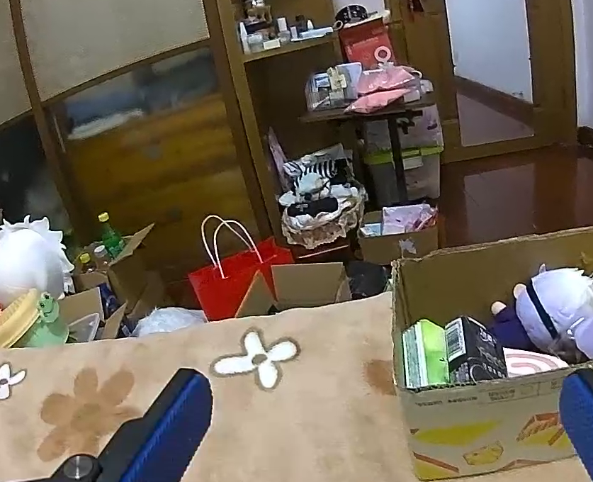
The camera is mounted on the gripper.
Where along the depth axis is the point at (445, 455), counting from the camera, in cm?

25.5

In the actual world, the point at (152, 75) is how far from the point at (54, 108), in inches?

15.0

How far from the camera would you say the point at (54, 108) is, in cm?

131.0

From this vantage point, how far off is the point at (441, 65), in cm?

175.5

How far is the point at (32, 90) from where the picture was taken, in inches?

48.5

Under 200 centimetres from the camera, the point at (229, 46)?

yep

